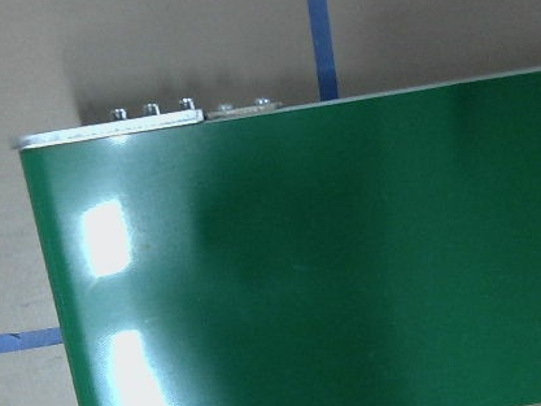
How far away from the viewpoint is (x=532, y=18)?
0.32 meters

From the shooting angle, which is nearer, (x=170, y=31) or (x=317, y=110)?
(x=317, y=110)

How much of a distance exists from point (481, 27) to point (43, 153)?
0.743ft

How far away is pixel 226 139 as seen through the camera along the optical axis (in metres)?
0.25

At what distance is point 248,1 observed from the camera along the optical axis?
311mm

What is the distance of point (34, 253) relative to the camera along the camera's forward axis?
12.77 inches

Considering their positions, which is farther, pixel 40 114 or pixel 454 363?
pixel 40 114

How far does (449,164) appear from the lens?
0.844ft

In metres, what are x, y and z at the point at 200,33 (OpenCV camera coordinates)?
(-0.036, -0.087, 0.312)

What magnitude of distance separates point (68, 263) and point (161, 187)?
52 mm

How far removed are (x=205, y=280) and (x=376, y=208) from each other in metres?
0.08

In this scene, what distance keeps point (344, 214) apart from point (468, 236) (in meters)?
0.06

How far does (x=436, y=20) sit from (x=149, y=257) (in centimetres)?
19.1

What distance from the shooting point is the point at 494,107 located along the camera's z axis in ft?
0.83

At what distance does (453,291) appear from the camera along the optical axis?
0.868 feet

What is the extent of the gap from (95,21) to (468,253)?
0.21m

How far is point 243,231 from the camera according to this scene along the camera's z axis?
257 mm

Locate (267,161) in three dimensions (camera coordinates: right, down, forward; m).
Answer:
(-0.001, -0.017, 0.253)

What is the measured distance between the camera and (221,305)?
0.857ft

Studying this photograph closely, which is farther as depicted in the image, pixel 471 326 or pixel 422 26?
pixel 422 26

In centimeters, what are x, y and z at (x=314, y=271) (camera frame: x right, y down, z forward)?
(1.9, 3.0, 26.1)
